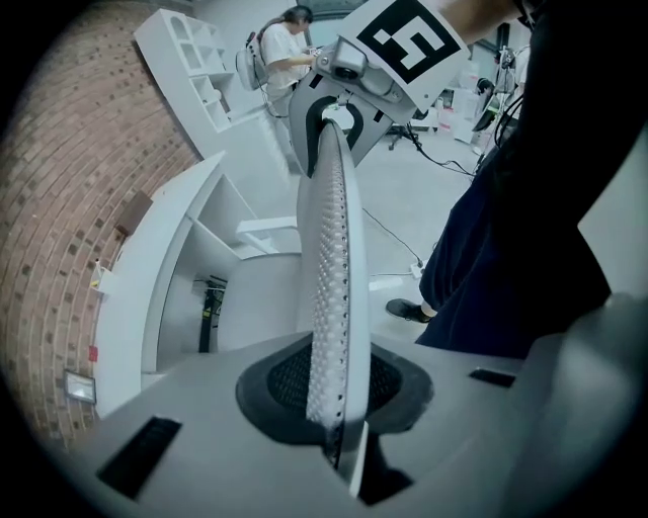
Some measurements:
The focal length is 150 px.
In this picture, how far from the camera is the spot at (408,233)?
Approximately 1.01 m.
How far from the spot at (411,186) is the spot at (421,167)?
Just about 0.40 m.
Depth check: is the spot at (388,265) in front of the spot at (421,167) from the camera's point of view?
Yes
Let me know the depth of the spot at (411,186).
I'd say 1.21 m.
Could you estimate how far the spot at (384,329) is from the camera?
0.76 m from the camera.
If I'm looking through this camera, how far away is the spot at (284,164)?
1.34 m, roughly.
what is distance between the spot at (388,265) and the spot at (384,329)
That's roughly 0.39 m.
